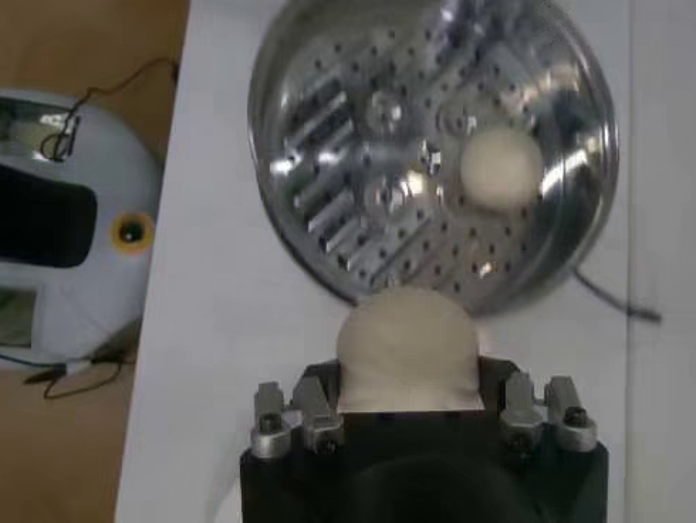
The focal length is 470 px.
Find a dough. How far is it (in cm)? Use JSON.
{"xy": [500, 157], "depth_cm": 40.5}
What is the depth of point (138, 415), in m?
0.491
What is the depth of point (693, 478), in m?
0.609
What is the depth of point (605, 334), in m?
0.613
